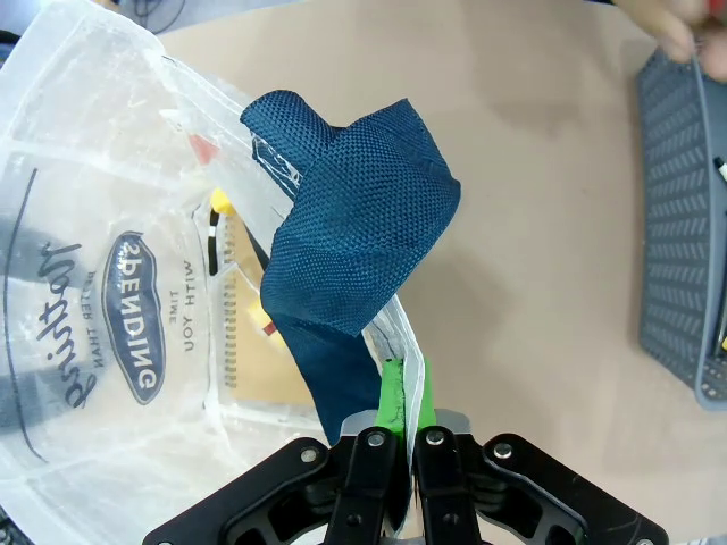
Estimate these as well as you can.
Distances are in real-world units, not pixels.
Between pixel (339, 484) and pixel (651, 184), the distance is 13.6 inches.
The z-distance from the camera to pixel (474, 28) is 13.3 inches.
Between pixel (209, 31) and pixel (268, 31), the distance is 3.2 inches.
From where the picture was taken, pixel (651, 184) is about 11.4 inches away.
